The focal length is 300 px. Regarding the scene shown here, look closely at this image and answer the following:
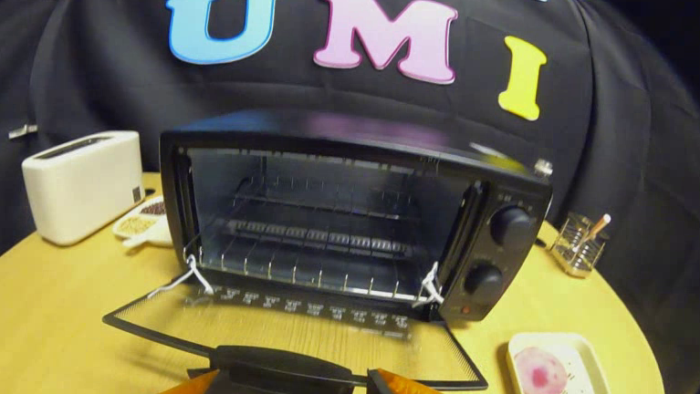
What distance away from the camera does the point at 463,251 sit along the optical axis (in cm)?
24.9

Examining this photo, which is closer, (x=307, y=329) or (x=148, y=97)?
(x=307, y=329)

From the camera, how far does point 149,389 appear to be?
0.14 metres

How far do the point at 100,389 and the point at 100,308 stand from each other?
4.90 inches

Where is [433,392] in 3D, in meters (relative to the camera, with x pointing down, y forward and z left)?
(0.093, 0.099, -0.042)

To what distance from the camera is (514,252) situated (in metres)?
0.24

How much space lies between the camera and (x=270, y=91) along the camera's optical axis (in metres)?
0.69

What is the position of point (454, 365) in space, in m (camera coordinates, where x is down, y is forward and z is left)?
(0.167, 0.221, -0.104)

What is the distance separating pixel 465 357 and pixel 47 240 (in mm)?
664

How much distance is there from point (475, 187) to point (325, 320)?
19.7cm

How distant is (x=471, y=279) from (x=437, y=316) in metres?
0.06

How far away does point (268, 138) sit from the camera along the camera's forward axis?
8.30 inches

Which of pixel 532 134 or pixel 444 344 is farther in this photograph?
pixel 532 134

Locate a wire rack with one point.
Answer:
[318, 255]

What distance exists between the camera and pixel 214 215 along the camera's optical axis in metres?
0.30

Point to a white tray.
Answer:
(586,378)

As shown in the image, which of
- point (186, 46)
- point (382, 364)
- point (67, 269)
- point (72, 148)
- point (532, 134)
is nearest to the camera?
point (382, 364)

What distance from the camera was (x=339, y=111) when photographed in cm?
73.4

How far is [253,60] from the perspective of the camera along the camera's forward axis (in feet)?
2.16
